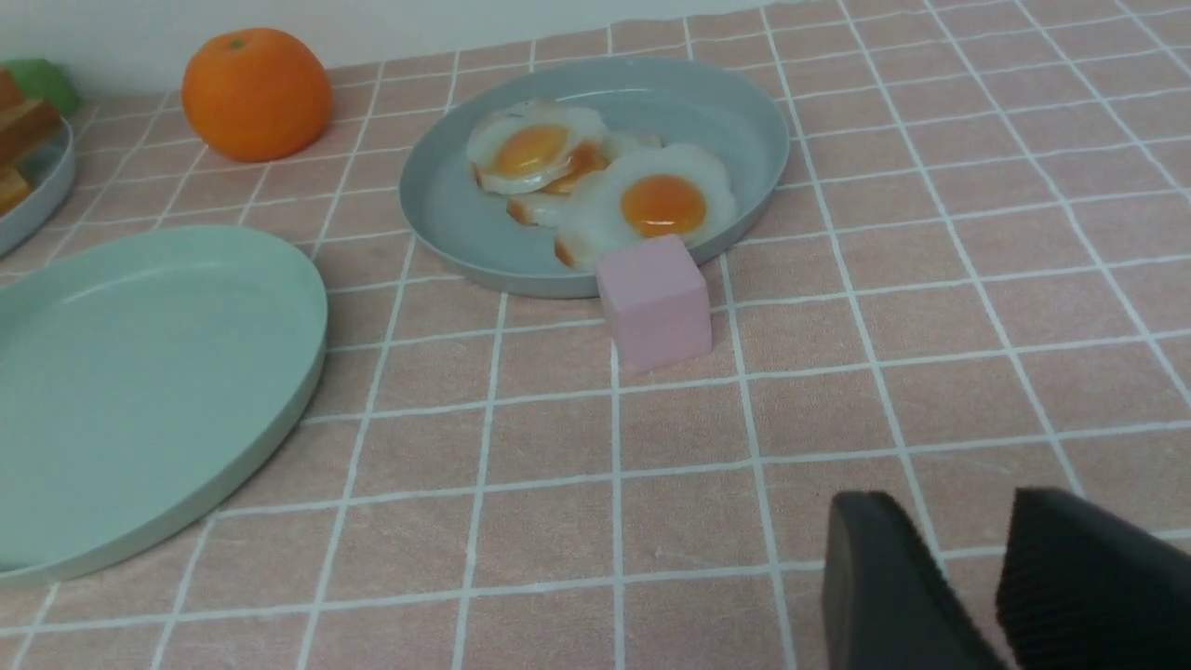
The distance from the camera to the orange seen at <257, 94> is 44.4 centimeters.
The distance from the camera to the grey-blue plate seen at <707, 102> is 44.6 centimeters.
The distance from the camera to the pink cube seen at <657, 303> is 29.7 centimeters.
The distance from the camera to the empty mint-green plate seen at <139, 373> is 35.9 centimeters.
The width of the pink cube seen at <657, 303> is 3.8 centimeters.
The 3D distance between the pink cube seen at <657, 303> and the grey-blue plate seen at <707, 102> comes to 19.2 centimeters.
